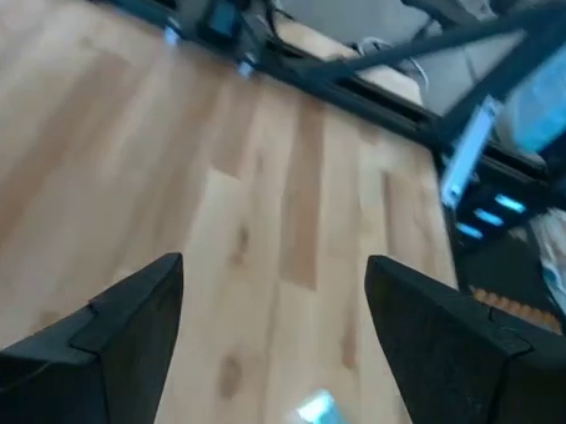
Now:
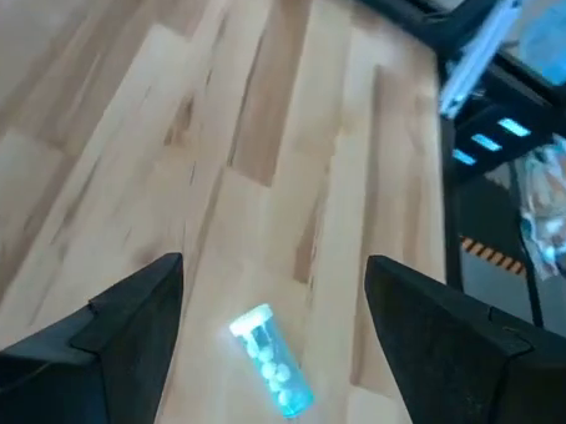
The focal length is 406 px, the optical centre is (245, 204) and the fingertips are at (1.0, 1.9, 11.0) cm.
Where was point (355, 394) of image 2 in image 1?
out of view
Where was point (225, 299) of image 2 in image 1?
[292, 390]
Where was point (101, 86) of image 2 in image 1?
[179, 228]
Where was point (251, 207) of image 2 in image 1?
[302, 311]
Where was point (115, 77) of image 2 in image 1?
[188, 220]
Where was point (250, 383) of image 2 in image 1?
out of view
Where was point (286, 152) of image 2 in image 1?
[322, 259]
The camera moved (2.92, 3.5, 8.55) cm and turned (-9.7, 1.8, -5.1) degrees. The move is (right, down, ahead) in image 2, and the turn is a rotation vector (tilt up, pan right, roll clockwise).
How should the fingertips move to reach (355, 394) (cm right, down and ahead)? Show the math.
In image 1: out of view, so can't triangulate
Depth by eye ≈ 27.5 cm
Right of the camera = (x − centre x) × depth / focal length = (355 − 245) × 27.5 / 406 = 7.5 cm
Down from the camera = (y − centre y) × depth / focal length = (394 − 204) × 27.5 / 406 = 12.9 cm
Offset = (right, down, depth) − fingertips = (7.5, 12.9, 27.5) − (1.0, 1.9, 11.0) = (6.5, 11.0, 16.5) cm
Would the fingertips close on that exact spot? no
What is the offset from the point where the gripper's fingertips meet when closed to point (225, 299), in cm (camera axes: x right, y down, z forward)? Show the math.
In image 1: (292, 390)
Lens distortion: small
With the camera's turn undone = (292, 390) rotated by (9.7, -1.8, 5.1) degrees = (264, 314)
Parallax in x = 264 − 225 = 39 px
Pixels from centre = 264 − 245 = 19 px
Depth = (focal length × move right − pixels from centre × move ahead) / parallax = (406 × 2.92 − 19 × 8.55) / 39 = (1185.52 − 162.45) / 39 = 1023.07 / 39 = 26.2 cm
Right of the camera ≈ -1.4 cm
Down from the camera ≈ 6.3 cm
Offset = (right, down, depth) − fingertips = (-1.4, 6.3, 26.2) − (1.0, 1.9, 11.0) = (-2.4, 4.4, 15.2) cm
Would the fingertips close on that exact spot? no
